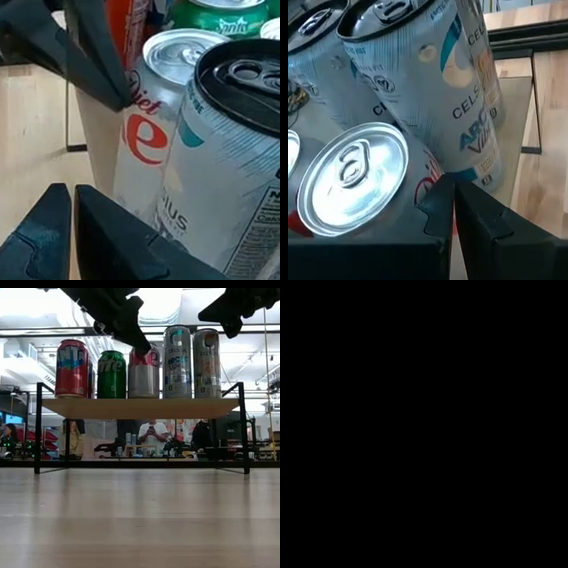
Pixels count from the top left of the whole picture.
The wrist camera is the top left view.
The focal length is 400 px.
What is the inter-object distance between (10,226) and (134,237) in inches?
15.25

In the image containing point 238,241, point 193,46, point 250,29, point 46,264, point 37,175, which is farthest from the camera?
point 37,175

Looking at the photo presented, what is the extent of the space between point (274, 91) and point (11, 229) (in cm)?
35.9

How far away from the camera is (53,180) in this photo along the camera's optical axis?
485mm

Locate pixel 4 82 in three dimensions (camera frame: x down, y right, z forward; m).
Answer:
(-0.093, -0.218, 0.615)

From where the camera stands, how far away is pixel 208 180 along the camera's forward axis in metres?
0.141

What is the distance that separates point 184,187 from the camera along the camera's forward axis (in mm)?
153

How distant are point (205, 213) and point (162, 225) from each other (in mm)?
32

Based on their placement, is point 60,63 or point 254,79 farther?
point 60,63

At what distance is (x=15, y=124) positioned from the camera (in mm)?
548

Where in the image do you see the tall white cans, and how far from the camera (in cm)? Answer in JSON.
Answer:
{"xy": [264, 152], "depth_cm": 12.6}

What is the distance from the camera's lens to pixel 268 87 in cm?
14.0

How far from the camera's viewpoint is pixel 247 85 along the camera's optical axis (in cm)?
14.0

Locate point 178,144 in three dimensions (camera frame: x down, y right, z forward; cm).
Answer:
(0.1, 1.3, 15.1)

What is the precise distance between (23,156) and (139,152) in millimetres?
319

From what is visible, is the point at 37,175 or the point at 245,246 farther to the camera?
the point at 37,175

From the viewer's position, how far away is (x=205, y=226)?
0.154 m

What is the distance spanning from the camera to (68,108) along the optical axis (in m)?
0.583
